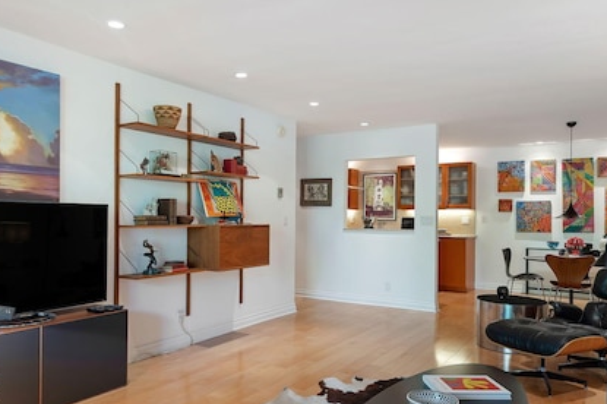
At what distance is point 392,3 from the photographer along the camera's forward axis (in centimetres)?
283

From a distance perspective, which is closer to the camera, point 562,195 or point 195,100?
point 195,100

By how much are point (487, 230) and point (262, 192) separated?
4829 mm

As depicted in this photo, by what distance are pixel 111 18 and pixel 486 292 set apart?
7421 millimetres

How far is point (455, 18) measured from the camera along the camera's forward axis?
10.0ft

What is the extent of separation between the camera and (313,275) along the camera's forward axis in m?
7.41

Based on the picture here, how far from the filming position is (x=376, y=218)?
822 centimetres

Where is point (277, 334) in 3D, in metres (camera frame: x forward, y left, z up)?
(5.02, 0.27, -1.36)

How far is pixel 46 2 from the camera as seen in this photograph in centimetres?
281

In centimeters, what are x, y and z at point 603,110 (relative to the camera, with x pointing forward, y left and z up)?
(566, -329, 100)

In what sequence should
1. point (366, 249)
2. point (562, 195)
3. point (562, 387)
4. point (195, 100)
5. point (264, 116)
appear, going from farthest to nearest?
point (562, 195) → point (366, 249) → point (264, 116) → point (195, 100) → point (562, 387)

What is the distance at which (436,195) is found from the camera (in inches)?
252

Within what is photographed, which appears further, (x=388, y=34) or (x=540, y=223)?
(x=540, y=223)

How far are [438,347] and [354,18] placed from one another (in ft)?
10.1

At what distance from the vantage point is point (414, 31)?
3249 millimetres

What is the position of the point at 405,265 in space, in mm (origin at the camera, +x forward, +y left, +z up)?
(6635, -1357, -856)

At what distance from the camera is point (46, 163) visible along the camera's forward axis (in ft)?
11.1

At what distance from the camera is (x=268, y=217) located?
572cm

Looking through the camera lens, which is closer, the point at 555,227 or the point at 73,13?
the point at 73,13

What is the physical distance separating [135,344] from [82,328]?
0.92 metres

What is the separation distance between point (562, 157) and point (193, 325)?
21.6 feet

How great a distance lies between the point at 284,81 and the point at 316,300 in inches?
145

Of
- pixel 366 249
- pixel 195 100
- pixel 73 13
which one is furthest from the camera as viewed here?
pixel 366 249
